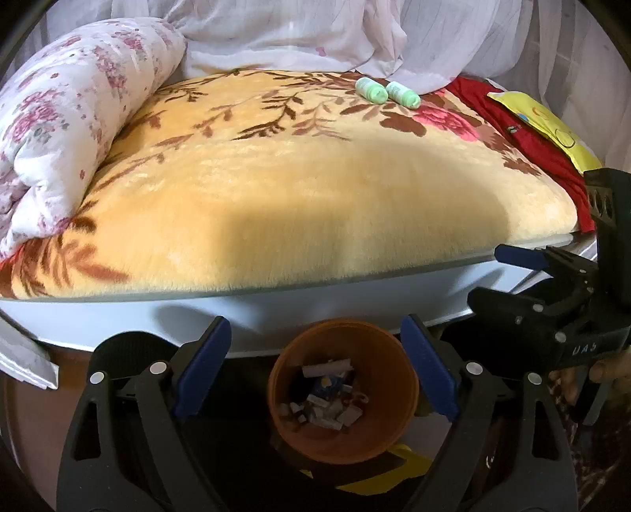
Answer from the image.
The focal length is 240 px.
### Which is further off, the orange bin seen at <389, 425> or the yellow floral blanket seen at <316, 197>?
the orange bin

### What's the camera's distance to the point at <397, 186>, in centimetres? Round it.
~21 cm

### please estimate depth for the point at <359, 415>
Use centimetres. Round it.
~48 cm

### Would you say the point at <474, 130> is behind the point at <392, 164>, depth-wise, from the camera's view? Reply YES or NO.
YES

